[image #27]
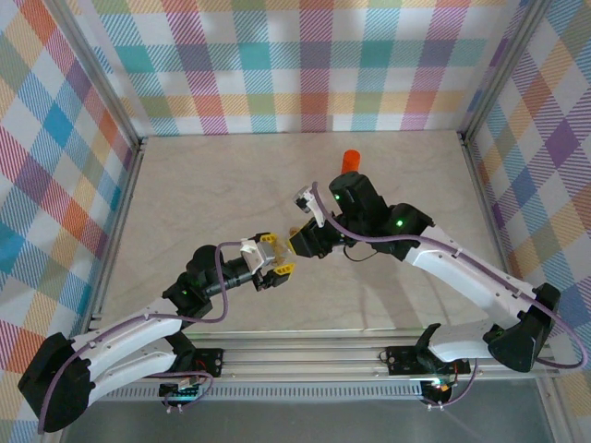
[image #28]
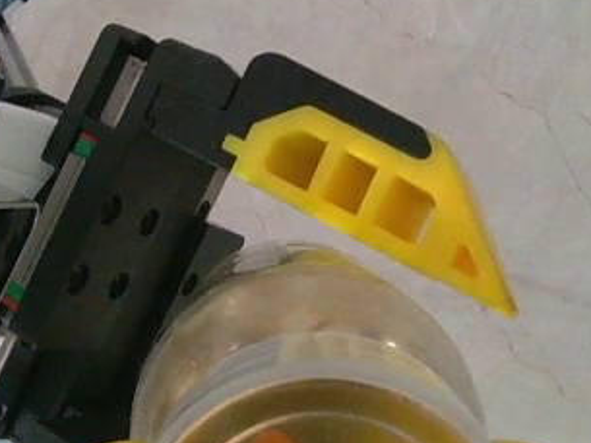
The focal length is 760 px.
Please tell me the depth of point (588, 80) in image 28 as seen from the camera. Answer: 38.7 centimeters.
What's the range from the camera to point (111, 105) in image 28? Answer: 16.2 centimeters.
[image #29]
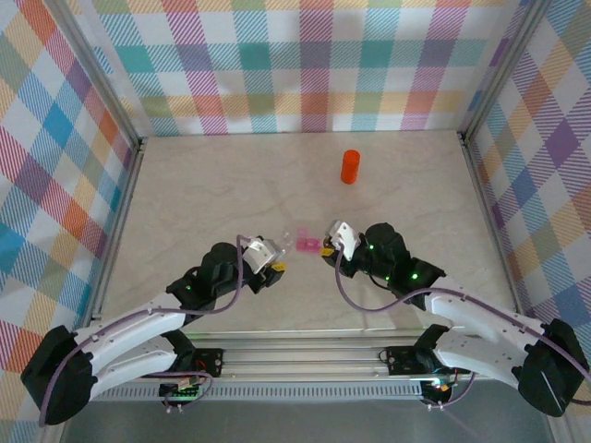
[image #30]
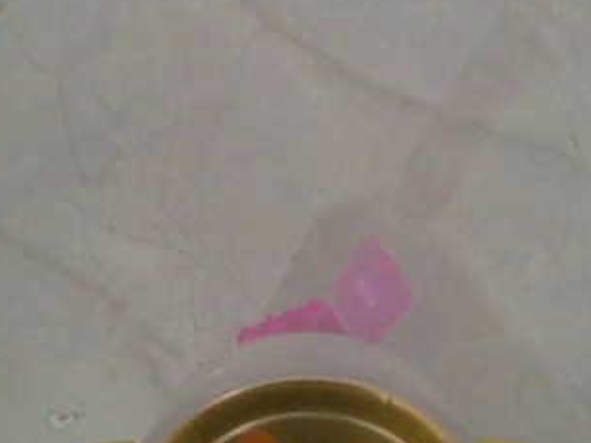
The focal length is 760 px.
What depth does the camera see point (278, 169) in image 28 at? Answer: 14.8 centimeters.
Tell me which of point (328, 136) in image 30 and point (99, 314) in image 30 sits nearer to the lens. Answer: Point (99, 314) in image 30.
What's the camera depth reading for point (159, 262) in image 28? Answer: 17.4 centimeters.
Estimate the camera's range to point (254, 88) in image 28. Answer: 14.8 centimeters.
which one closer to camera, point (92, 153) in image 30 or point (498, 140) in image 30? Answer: Point (92, 153) in image 30.
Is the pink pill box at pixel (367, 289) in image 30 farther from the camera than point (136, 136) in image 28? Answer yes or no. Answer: Yes.
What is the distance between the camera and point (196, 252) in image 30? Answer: 31.4 centimeters.
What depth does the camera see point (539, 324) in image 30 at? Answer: 32.7 centimeters.
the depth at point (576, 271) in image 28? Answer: 35.7 centimeters.
